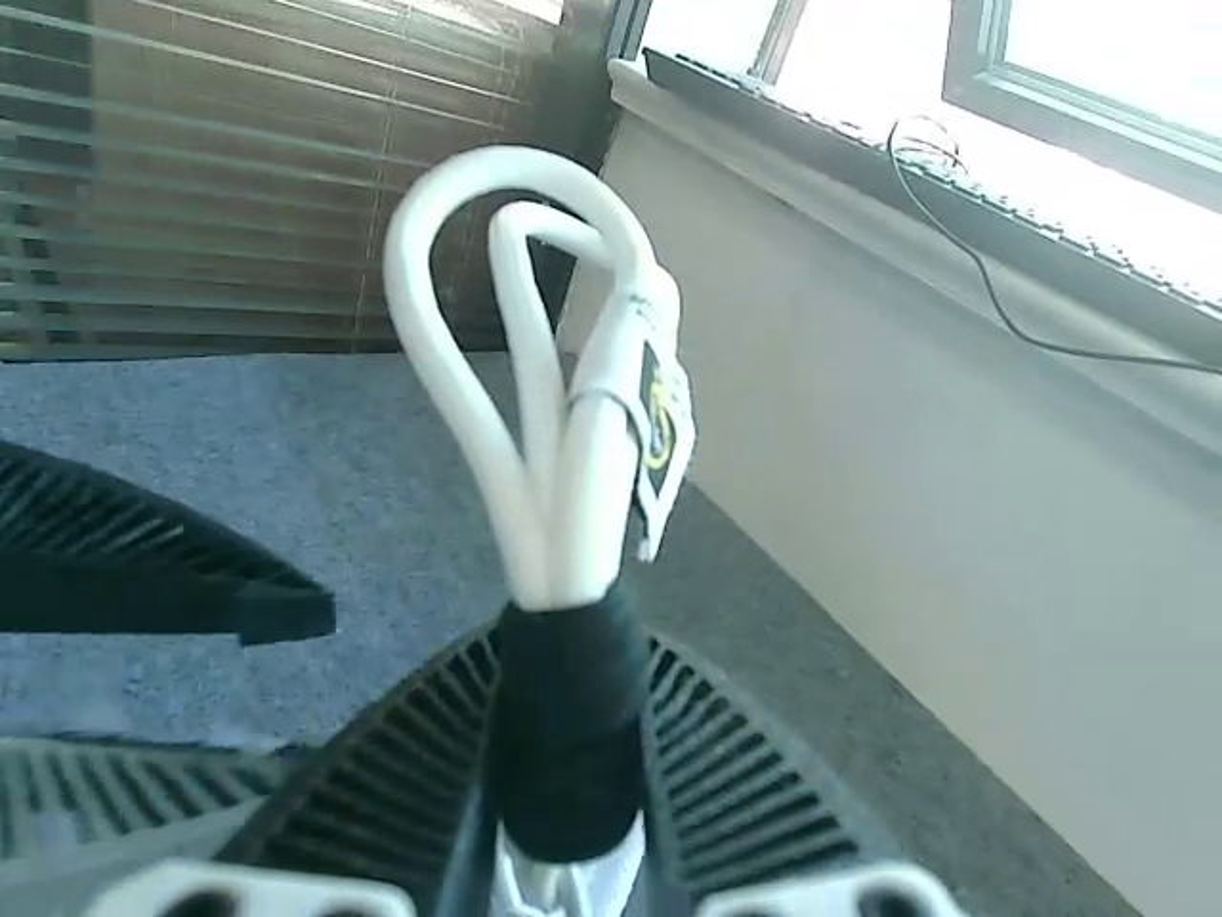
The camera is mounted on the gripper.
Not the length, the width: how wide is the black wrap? It's about 0.7 inches across.
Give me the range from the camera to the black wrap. About 3.8 inches from the camera.
